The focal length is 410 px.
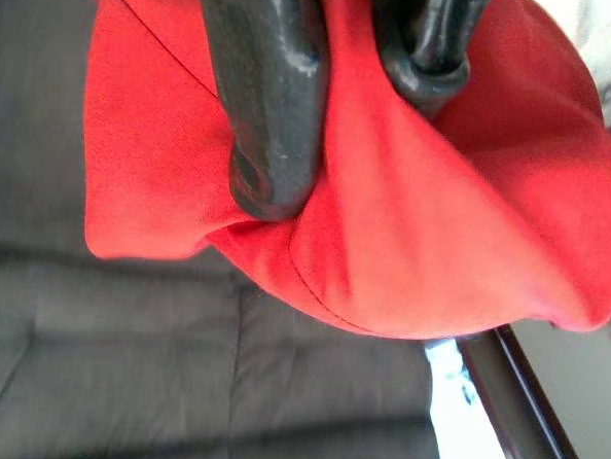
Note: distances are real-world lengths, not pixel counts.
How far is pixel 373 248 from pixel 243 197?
0.113 feet

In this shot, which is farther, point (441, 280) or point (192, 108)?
point (192, 108)

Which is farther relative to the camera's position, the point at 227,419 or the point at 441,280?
the point at 227,419

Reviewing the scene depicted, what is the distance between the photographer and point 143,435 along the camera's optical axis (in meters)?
0.76

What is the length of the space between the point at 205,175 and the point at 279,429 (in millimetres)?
936

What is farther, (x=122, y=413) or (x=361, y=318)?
(x=122, y=413)

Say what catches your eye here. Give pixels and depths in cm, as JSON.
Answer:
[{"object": "red cloth", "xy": [412, 222], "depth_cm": 6.4}]

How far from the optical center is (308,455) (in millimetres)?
900

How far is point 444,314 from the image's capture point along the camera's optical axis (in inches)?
2.83

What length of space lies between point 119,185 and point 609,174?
103mm

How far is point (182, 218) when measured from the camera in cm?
10.0

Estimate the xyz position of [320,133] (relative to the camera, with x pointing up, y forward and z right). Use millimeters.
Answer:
(15, 62, 2)

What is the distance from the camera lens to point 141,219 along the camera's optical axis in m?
0.10

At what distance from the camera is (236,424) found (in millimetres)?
867

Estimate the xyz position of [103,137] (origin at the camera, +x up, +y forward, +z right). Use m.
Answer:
(0.022, 0.099, -0.049)

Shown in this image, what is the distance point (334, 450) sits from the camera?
94.3cm

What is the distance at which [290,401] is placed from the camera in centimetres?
93.1
